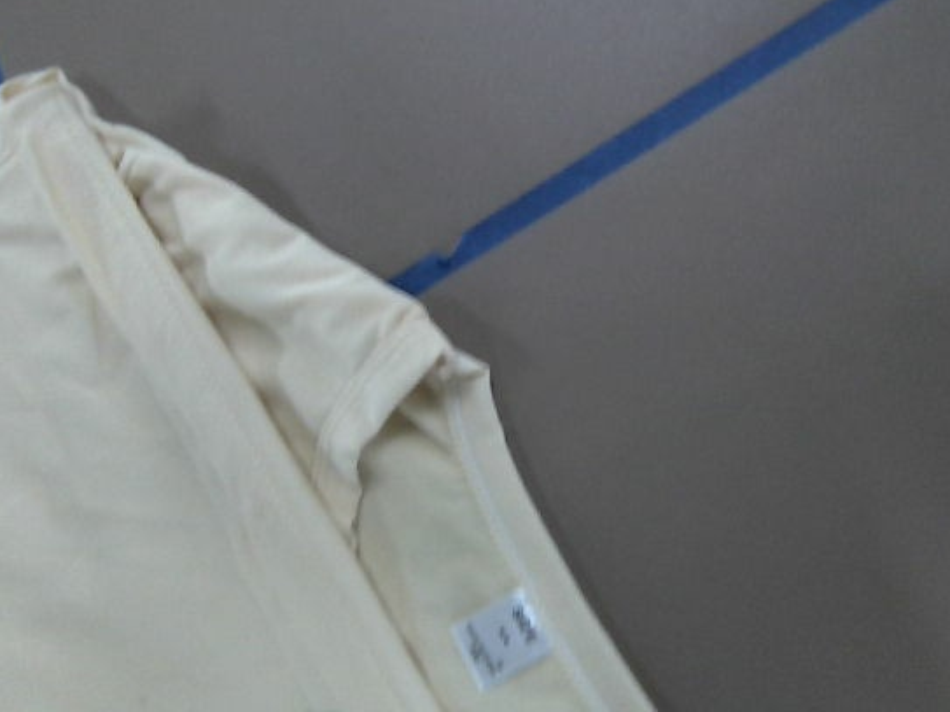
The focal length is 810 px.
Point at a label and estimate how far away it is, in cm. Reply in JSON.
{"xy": [501, 641], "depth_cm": 24.1}
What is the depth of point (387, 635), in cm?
24.8
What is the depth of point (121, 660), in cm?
28.1
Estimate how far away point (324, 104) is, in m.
0.278
